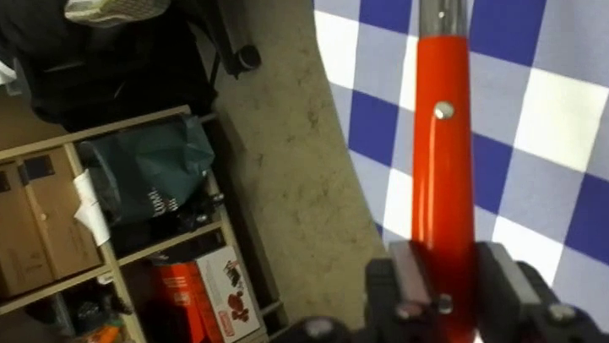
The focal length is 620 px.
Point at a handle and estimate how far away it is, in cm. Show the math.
Pixel: (442, 158)
Edges: (413, 197), (472, 195)
Size in pixels = √((472 - 413)² + (197 - 195)²) = 59 px
True size ≈ 1.6 cm
Depth = focal length · true size / size in pixels = 620 · 1.6 / 59 = 16.8 cm
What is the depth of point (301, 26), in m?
1.565
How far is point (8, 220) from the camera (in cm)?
185.3
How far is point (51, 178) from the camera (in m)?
1.894
